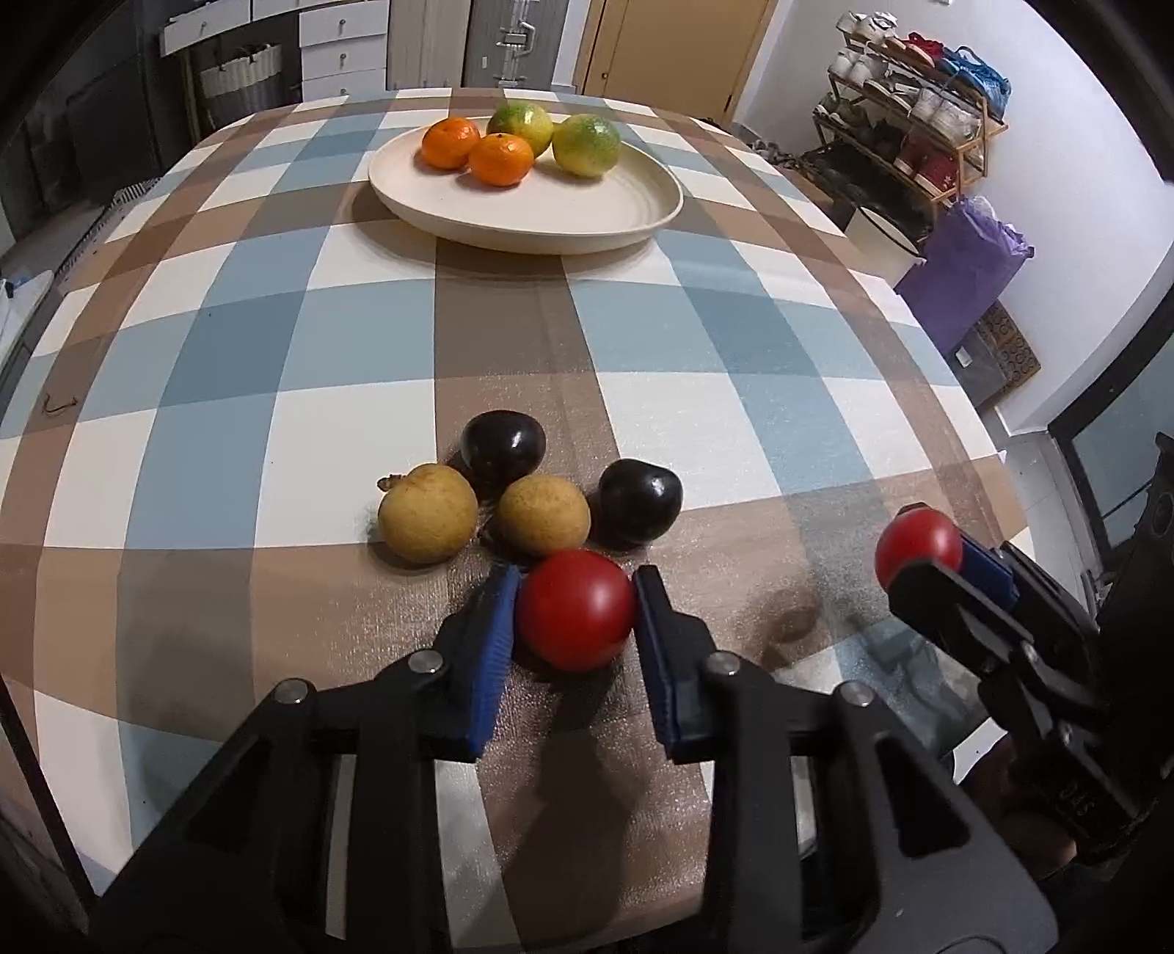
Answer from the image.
* **breadth of the small red tomato near (577, 604) (millimetres):** 30
* **closest to lens, the larger yellow-brown fruit near (430, 508) or the cream plate near (556, 213):** larger yellow-brown fruit
* **the cream plate near (556, 213) to the larger yellow-brown fruit near (430, 508) straight line (millimetres):** 212
